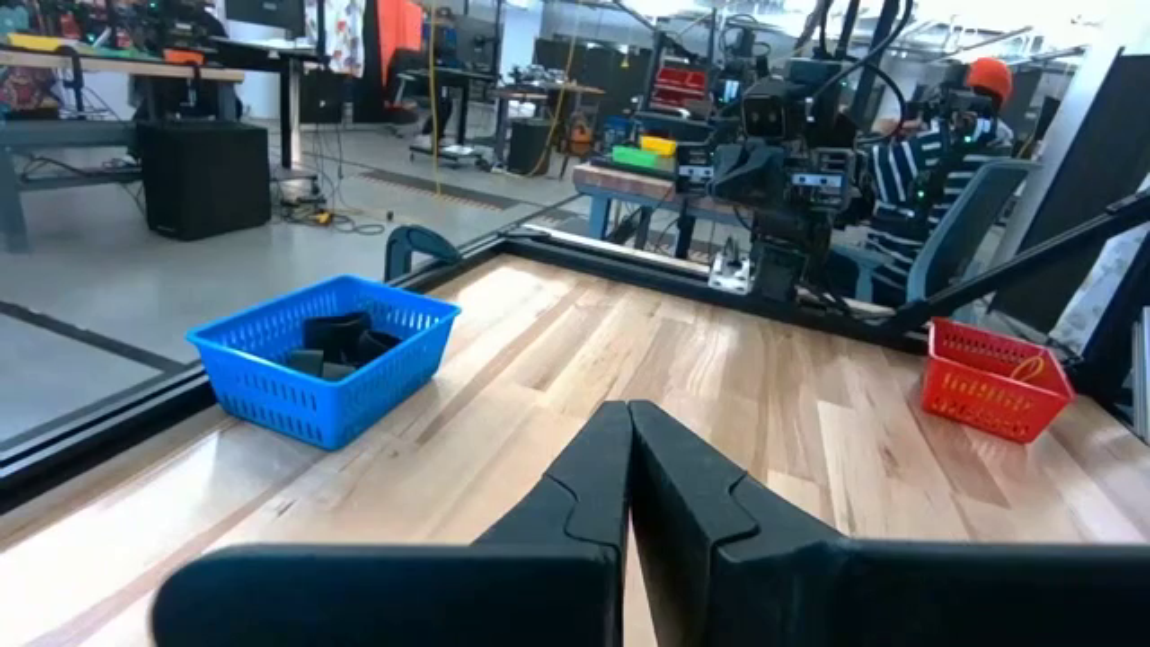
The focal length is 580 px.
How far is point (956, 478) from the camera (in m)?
0.45
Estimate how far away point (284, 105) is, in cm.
443.6
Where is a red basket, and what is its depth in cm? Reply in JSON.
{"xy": [973, 394], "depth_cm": 52.0}
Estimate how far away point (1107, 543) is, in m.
0.40
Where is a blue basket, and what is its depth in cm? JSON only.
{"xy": [317, 410], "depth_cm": 33.7}
